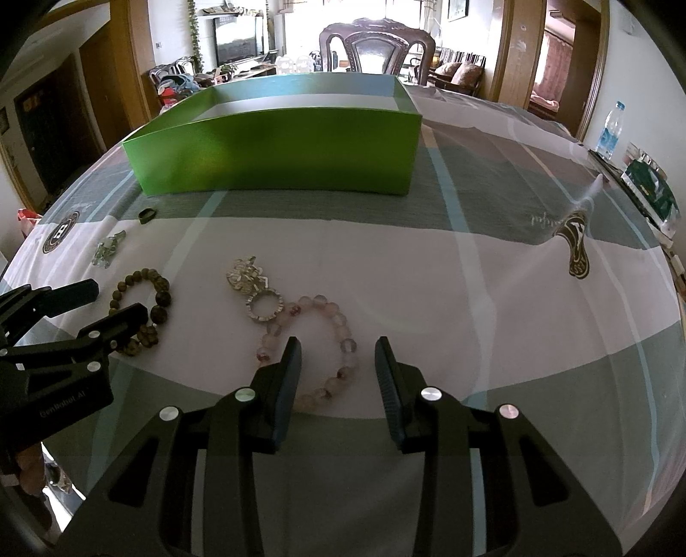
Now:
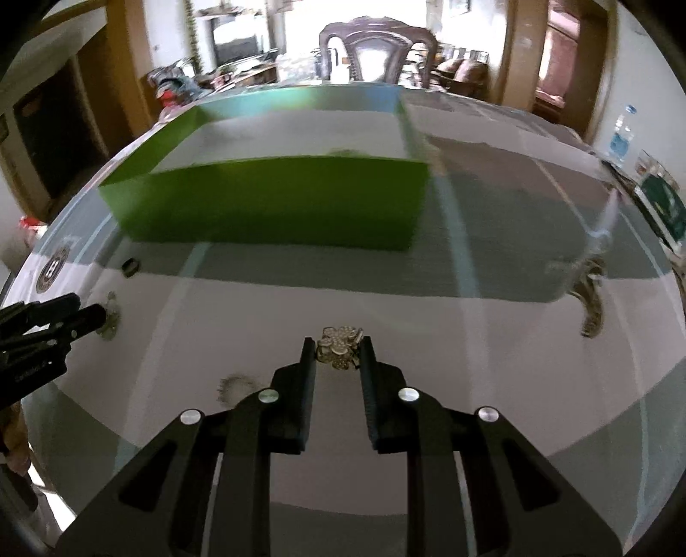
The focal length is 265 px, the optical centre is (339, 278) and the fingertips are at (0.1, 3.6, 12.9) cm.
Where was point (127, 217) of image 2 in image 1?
[147, 171]
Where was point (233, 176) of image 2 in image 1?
[248, 126]
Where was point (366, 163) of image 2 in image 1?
[365, 114]
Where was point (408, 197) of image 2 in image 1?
[403, 145]
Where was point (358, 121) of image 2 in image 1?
[357, 102]
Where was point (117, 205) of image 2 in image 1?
[139, 159]
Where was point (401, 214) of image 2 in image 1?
[398, 165]
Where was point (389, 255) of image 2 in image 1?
[388, 198]
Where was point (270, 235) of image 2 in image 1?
[282, 181]
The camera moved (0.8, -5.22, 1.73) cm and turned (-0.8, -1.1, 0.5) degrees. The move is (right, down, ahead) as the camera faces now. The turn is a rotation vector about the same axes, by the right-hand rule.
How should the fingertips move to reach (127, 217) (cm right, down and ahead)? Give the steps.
In image 1: (147, 171)
Lens distortion: too large to triangulate
Estimated depth: about 18.1 cm
Right of the camera: about -19.5 cm
Down from the camera: about -5.7 cm
From the fingertips = (right, down, depth) - fingertips = (-19.5, -5.7, 18.1) - (0.1, 3.6, 12.9) = (-19.6, -9.3, 5.2) cm
Would closing now pinch that exact spot? no
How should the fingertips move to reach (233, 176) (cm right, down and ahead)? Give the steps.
In image 1: (248, 126)
Lens distortion: too large to triangulate
Estimated depth: about 14.7 cm
Right of the camera: about -6.6 cm
Down from the camera: about -6.4 cm
From the fingertips = (right, down, depth) - fingertips = (-6.6, -6.4, 14.7) - (0.1, 3.6, 12.9) = (-6.7, -10.0, 1.8) cm
Would closing now pinch that exact spot? no
